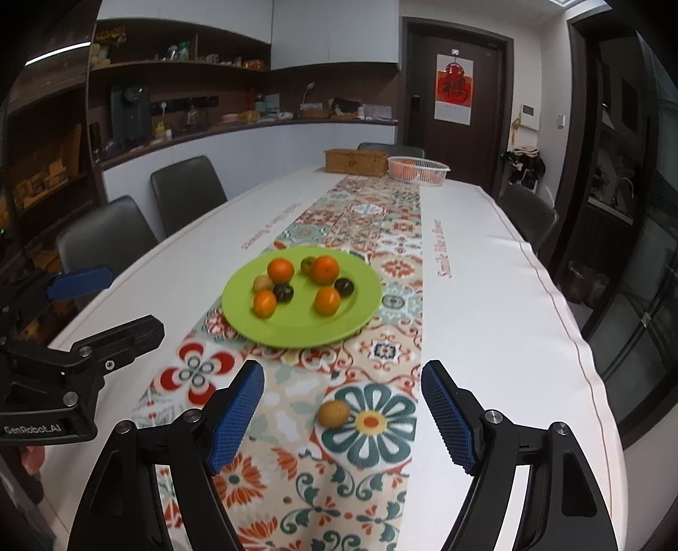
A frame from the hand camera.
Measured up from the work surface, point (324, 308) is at 2.0 cm.
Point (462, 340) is 0.0 cm above the work surface.
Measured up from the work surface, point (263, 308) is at 2.4 cm.
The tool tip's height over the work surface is 12.2 cm.
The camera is 22.9 cm above the work surface.
